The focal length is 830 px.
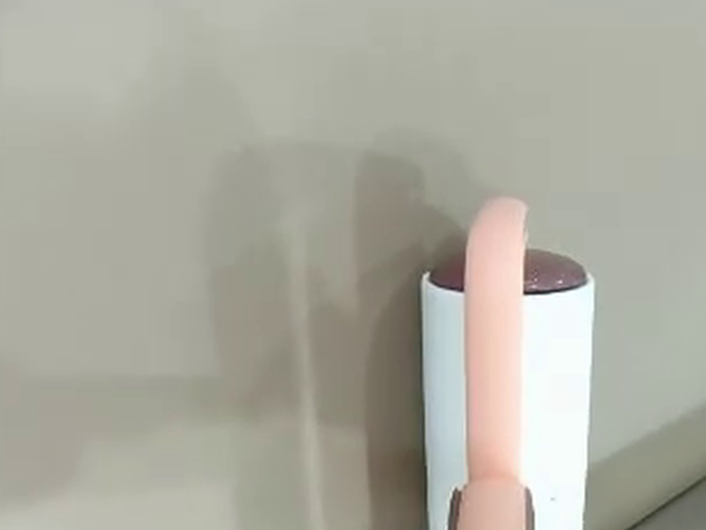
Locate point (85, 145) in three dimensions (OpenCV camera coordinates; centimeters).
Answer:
(-5.3, -2.5, 16.0)

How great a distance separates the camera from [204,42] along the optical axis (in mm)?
172

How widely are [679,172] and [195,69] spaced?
0.645 ft

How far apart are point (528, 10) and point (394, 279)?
89 mm

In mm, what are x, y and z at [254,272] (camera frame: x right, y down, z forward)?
(-22, 2, 188)

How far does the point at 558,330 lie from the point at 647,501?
0.546 feet

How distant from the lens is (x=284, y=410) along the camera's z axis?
198mm

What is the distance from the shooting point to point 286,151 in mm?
189

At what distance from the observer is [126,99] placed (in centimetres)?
16.4

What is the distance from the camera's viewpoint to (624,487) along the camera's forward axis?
0.303 meters

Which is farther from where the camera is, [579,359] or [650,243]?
[650,243]

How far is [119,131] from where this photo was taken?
164 mm

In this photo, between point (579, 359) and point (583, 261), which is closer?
point (579, 359)

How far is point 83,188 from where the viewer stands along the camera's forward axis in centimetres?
16.0

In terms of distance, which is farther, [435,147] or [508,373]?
[435,147]

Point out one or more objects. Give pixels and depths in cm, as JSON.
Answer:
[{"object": "roll", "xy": [558, 403], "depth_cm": 19.2}]

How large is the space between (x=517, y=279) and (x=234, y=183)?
0.213 ft

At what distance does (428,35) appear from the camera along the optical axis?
0.209 meters
